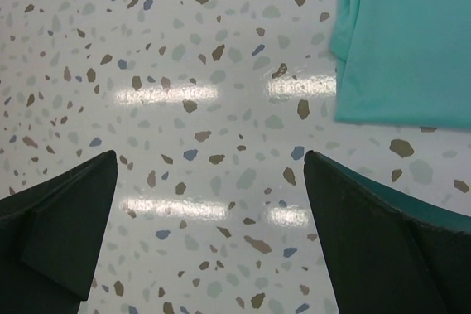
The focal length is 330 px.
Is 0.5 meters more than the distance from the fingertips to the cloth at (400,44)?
Yes.

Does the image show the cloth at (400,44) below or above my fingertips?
Above.

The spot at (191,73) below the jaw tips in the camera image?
No.

